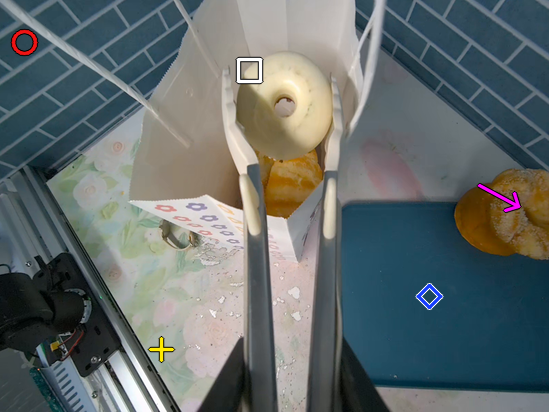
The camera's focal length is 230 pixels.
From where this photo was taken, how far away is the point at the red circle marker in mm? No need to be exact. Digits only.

401

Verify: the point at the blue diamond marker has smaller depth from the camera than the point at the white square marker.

No.

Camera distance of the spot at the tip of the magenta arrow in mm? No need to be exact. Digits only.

298

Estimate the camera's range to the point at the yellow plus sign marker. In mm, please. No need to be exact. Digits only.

395

